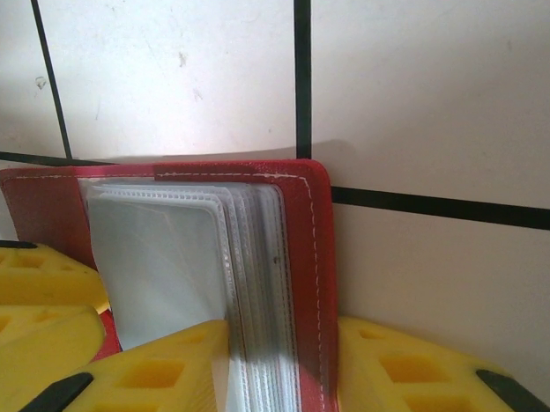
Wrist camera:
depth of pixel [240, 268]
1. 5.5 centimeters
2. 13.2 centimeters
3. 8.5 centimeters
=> 3.
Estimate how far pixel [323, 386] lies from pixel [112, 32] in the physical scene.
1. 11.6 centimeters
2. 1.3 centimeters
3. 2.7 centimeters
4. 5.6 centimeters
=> 1.
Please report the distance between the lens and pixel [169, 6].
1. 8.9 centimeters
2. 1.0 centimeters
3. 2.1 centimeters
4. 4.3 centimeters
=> 1.
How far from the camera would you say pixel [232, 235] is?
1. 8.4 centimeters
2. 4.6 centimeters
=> 1.
